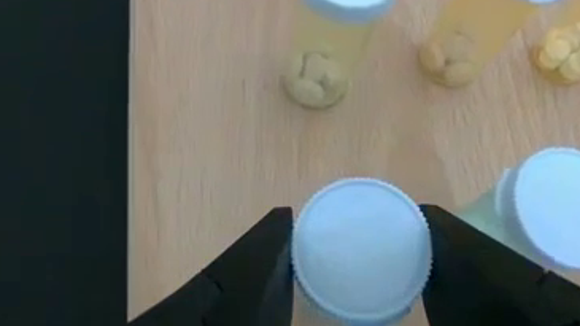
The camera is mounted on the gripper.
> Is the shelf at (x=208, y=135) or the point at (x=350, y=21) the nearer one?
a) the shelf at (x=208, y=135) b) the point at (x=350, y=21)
b
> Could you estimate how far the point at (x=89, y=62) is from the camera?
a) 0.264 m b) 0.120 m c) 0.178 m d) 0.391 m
c
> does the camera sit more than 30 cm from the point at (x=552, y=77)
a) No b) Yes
a
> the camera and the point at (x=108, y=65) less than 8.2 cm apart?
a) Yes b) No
b
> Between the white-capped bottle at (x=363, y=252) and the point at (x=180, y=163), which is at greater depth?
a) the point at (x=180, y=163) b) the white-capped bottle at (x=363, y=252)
a
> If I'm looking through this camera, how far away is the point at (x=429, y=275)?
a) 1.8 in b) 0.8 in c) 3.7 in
c
